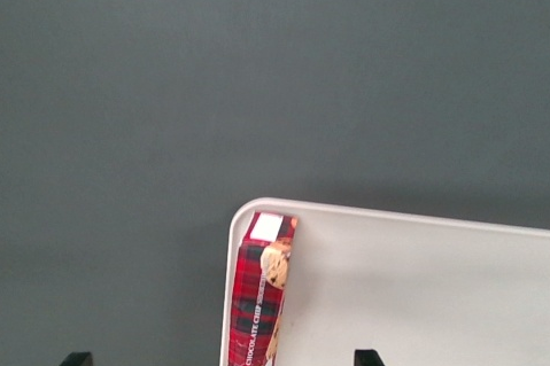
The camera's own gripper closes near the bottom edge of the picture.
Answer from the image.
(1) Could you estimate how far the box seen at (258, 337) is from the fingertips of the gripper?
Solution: 164 millimeters, roughly.
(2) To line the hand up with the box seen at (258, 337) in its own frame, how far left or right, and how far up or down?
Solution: You'd move 17 millimeters right and 66 millimeters down.
